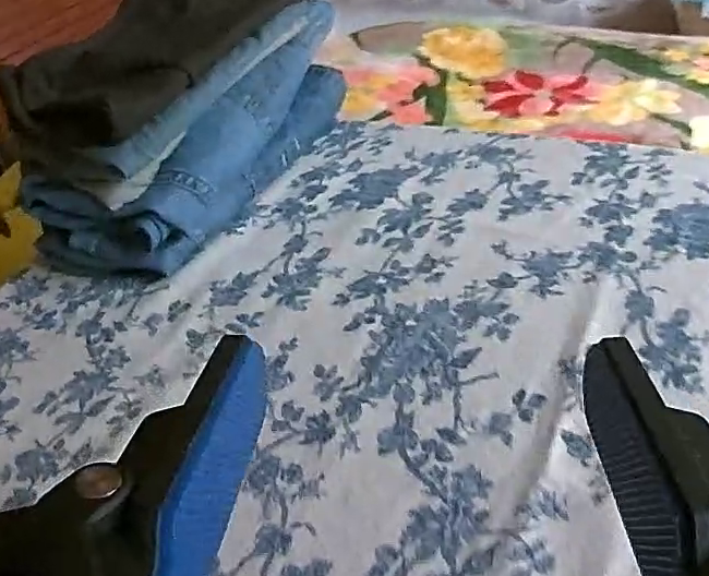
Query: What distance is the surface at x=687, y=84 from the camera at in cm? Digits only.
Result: 114.9
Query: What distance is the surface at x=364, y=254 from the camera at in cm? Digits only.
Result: 51.7
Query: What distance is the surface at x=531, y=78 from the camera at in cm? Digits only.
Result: 124.9
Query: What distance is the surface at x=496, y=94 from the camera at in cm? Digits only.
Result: 121.4
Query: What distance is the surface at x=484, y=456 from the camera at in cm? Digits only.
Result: 35.8
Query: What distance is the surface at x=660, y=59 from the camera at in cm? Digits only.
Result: 124.3
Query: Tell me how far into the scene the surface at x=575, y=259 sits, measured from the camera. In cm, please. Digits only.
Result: 46.6
